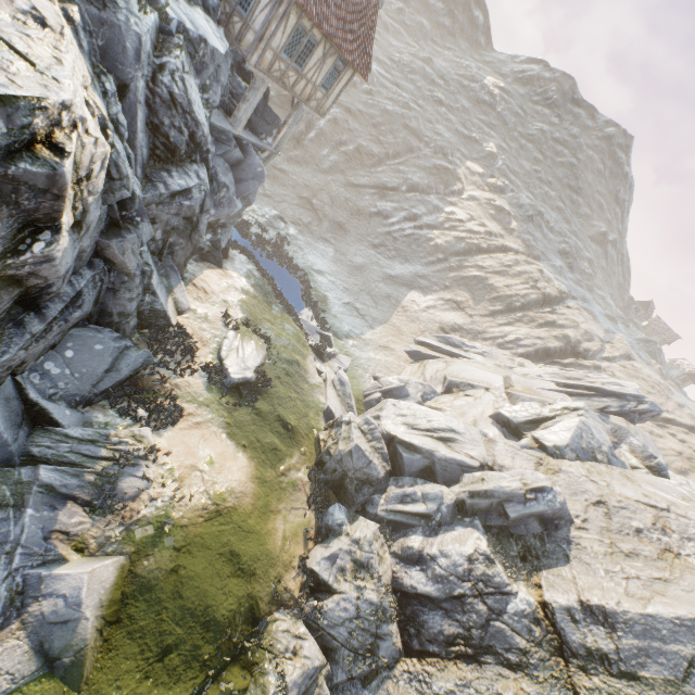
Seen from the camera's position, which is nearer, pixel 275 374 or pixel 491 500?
pixel 491 500

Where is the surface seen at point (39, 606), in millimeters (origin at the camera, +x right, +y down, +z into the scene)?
(-5738, 4827, 6477)

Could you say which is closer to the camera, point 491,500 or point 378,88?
point 491,500

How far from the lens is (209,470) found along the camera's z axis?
427 inches

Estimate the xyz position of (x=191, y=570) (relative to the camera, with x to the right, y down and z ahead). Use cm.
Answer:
(-387, 554, 862)

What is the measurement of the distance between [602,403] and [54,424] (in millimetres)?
28191

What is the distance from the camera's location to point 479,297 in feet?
130

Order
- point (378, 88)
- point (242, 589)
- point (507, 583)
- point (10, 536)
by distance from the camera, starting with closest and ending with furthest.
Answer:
point (10, 536) < point (242, 589) < point (507, 583) < point (378, 88)

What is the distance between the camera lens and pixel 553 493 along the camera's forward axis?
46.1ft

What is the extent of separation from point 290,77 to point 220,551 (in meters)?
20.2

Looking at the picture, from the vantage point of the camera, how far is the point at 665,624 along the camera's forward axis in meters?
10.4

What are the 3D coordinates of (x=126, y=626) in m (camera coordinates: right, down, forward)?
(-4.70, 5.92, 7.38)

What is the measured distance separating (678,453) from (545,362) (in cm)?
1267

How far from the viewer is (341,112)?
4362cm

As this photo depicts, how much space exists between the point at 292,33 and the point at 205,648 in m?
22.1

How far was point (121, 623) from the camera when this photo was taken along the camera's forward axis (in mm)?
7332

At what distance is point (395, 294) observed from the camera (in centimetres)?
3456

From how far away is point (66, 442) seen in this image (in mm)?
8391

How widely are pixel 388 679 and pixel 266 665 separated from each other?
428 cm

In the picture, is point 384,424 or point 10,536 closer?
point 10,536

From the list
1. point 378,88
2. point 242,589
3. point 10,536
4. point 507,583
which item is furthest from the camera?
point 378,88

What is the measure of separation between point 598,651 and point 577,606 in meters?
1.09

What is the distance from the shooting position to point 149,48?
30.8ft
